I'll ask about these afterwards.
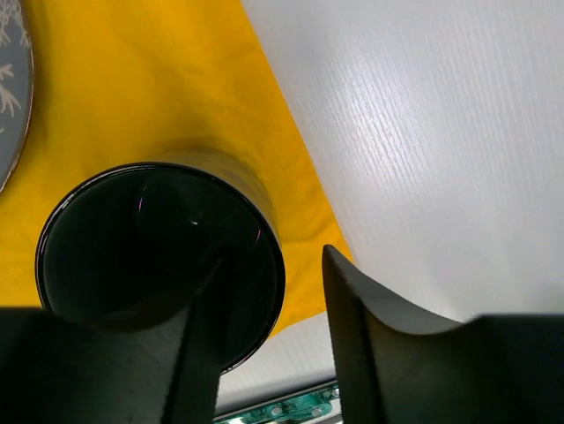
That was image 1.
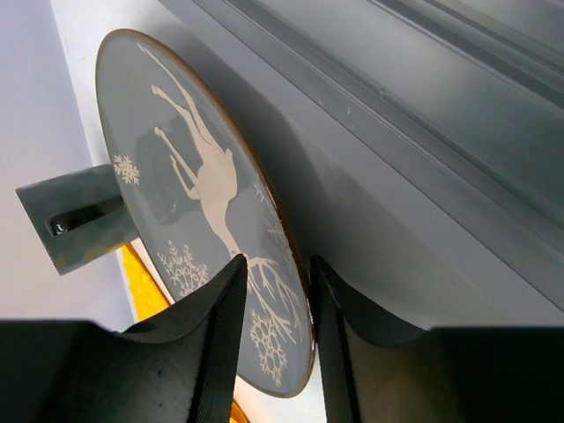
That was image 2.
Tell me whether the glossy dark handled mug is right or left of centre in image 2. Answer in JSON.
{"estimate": "left"}
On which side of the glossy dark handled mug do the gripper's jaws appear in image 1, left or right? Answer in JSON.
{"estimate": "right"}
